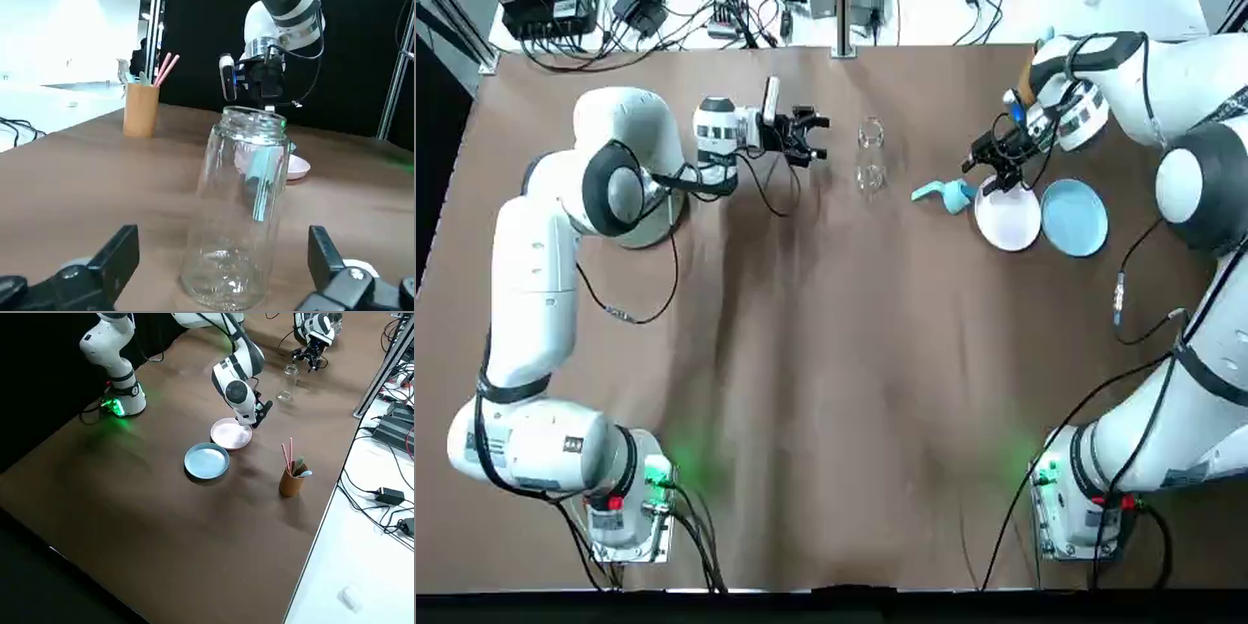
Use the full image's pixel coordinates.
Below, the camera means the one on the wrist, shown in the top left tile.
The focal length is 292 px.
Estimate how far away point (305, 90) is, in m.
1.383
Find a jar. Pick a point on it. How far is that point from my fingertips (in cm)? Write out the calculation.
Where the fingertips would meet: at (225, 229), depth ≈ 15.6 cm
Jar: at (240, 243), depth ≈ 25.5 cm
Ahead = object depth - fingertip depth = 25.5 - 15.6 = 9.9 cm
Right of the fingertips ≈ 0.7 cm
Down from the fingertips ≈ 4.5 cm
Straight-line distance = sqrt(ahead^2 + right^2 + down^2) = sqrt(9.9^2 + 0.7^2 + 4.5^2) = 10.9 cm
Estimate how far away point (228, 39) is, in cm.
132.2
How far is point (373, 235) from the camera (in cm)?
42.1
